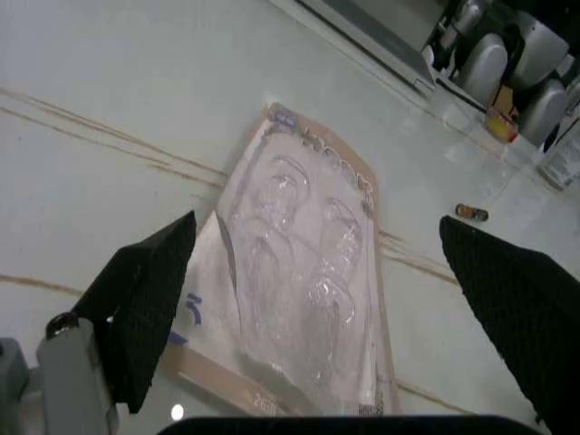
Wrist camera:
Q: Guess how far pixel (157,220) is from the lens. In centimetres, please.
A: Roughly 14.3 centimetres from the viewpoint.
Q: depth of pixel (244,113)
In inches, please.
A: Maybe 9.0 inches.
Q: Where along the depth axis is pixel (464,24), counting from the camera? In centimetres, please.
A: That's 78.6 centimetres.
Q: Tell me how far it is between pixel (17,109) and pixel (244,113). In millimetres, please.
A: Roughly 132 millimetres in a straight line.
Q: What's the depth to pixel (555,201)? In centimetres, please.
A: Roughly 49.7 centimetres from the viewpoint.
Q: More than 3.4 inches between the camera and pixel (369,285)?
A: yes
